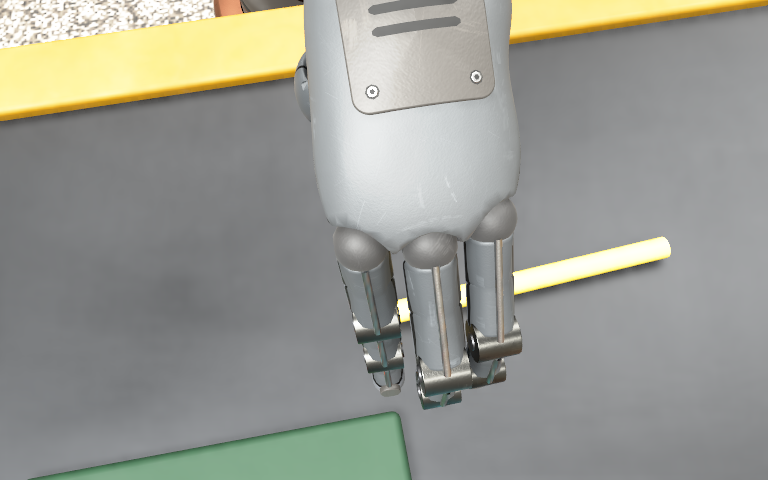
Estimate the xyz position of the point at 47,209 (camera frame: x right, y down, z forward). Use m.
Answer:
(-0.229, -0.021, 0.425)

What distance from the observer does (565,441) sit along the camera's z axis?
365mm

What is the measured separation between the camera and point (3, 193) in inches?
16.93

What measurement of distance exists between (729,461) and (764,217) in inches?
6.43

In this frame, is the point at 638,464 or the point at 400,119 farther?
the point at 638,464

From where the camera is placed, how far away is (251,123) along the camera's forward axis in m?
0.45

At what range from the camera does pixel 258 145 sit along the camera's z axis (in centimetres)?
44.2

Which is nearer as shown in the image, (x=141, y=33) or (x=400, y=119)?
(x=400, y=119)

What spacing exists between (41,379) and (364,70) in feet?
1.11

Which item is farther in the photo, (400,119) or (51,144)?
(51,144)

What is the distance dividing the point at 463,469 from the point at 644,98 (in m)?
0.29

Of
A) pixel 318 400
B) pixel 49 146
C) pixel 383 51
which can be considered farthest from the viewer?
pixel 49 146

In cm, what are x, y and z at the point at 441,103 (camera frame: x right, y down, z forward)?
(1.3, -3.2, 14.4)

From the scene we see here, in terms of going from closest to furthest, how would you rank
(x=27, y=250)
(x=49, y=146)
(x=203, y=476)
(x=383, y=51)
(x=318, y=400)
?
(x=383, y=51) → (x=203, y=476) → (x=318, y=400) → (x=27, y=250) → (x=49, y=146)

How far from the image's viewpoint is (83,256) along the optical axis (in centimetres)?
41.2

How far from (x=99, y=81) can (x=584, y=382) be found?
1.285 ft

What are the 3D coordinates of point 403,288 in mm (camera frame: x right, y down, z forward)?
(13, 31, 401)

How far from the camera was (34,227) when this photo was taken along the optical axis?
0.42m

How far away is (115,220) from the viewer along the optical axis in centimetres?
42.1

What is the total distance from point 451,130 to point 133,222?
332 millimetres

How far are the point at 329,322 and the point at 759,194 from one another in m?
0.30

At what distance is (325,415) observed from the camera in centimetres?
37.2

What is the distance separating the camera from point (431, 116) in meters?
0.14
